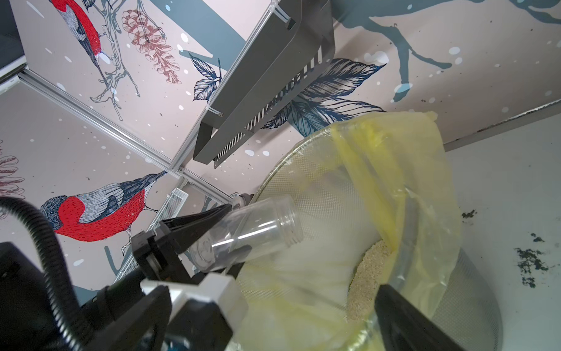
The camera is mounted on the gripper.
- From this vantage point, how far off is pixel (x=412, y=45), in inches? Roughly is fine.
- Roughly 15 inches
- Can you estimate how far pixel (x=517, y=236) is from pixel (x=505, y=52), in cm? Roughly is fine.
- Roughly 27 centimetres
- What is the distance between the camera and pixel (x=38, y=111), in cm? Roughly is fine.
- Roughly 67 centimetres
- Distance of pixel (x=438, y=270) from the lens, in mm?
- Roughly 128 millimetres
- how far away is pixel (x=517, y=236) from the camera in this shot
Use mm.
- Roughly 305 millimetres
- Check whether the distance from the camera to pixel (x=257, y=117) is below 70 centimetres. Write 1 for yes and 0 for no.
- 1
